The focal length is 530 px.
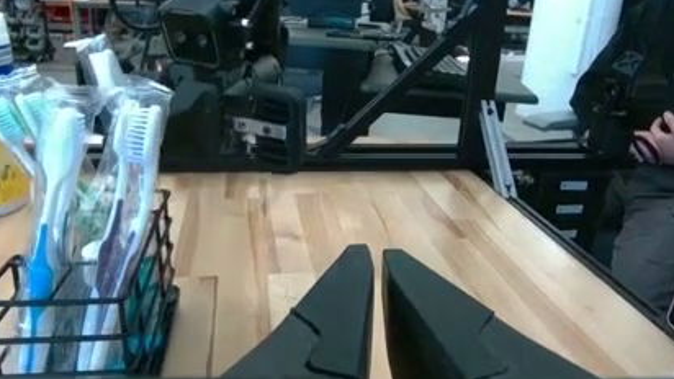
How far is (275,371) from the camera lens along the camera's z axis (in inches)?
2.34

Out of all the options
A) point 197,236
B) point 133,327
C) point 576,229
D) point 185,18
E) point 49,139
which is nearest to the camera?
point 49,139

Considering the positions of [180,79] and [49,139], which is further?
[180,79]

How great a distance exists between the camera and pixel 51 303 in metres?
0.281

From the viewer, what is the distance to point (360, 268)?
0.312ft

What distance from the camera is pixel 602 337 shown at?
47.8cm

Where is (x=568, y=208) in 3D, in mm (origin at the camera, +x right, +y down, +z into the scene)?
(430, 35, 988)

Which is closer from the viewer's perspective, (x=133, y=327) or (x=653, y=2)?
(x=133, y=327)

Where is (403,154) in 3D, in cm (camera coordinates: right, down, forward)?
(11.0, -5.9, 88.8)

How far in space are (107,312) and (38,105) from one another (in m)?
0.124

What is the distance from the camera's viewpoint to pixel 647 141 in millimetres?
956

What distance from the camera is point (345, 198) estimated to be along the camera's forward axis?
2.443ft

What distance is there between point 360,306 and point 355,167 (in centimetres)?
78.7

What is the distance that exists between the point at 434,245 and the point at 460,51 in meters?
0.342

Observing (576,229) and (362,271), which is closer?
(362,271)

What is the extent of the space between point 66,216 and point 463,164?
706mm

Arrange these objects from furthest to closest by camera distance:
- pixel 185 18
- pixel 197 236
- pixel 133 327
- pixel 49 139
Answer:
1. pixel 197 236
2. pixel 185 18
3. pixel 133 327
4. pixel 49 139

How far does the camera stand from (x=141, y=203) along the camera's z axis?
307 mm

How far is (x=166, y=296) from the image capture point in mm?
440

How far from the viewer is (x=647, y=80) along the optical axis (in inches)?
35.34

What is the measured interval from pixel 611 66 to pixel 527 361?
1.042m

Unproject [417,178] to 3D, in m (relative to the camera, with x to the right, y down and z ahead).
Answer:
(0.127, -0.017, 0.836)

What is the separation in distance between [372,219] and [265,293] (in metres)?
0.217
